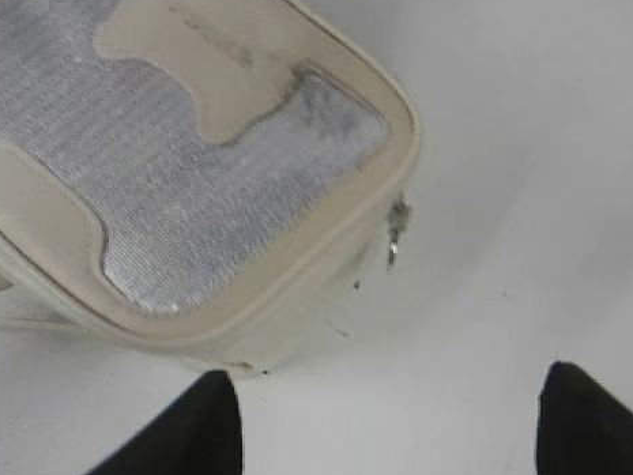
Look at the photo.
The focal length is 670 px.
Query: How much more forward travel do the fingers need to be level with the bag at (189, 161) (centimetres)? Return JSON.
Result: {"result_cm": 13.1}
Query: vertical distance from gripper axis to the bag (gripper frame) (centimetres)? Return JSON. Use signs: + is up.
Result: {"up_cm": 1.6}
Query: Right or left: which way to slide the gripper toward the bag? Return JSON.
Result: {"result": "left"}
